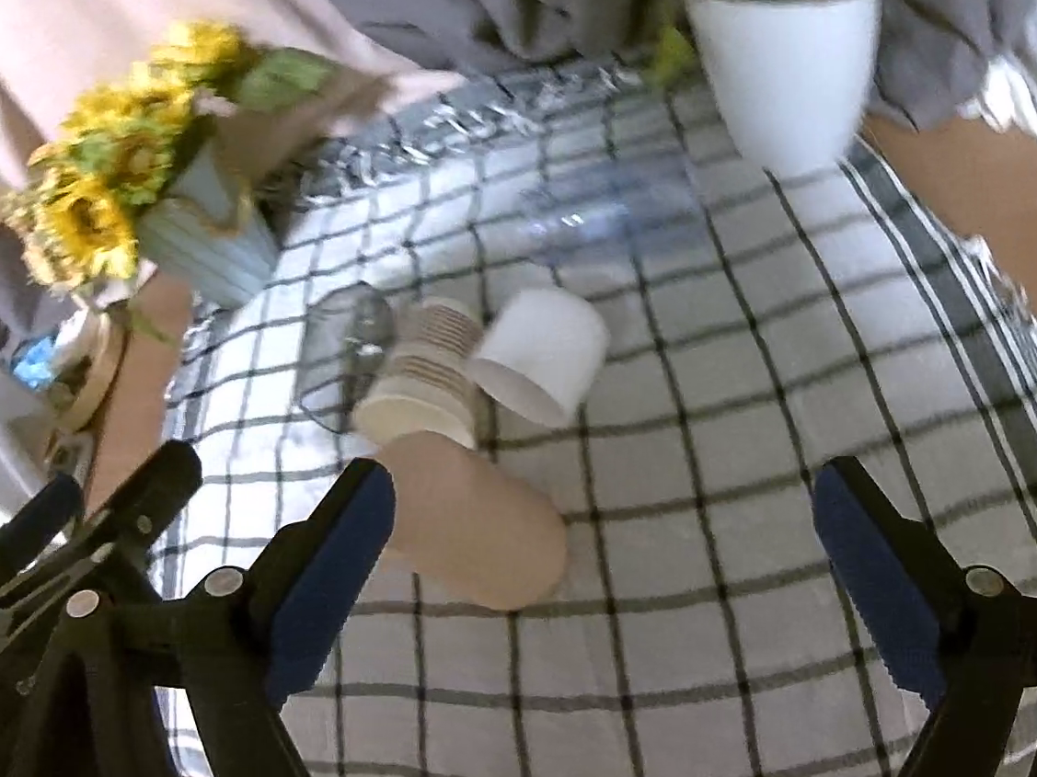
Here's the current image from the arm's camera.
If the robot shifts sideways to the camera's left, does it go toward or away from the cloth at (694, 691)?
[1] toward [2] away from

2

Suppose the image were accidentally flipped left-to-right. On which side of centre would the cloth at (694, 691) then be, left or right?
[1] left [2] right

1

